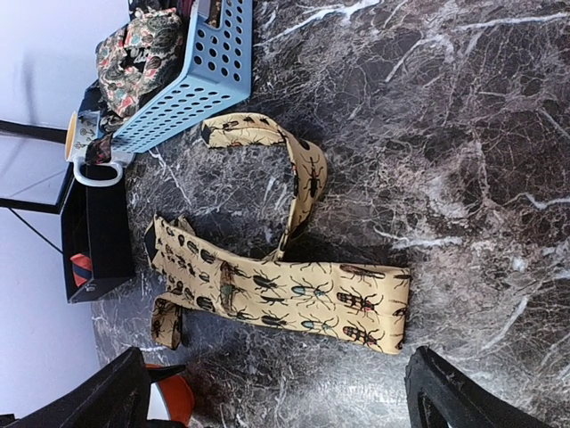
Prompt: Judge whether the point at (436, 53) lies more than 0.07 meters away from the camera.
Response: Yes.

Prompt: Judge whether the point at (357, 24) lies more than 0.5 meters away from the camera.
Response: No.

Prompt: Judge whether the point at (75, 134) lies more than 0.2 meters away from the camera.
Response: Yes.

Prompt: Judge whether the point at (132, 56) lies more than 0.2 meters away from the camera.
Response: Yes.

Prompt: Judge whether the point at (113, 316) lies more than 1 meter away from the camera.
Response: No.

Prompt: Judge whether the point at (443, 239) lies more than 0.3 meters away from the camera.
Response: No.

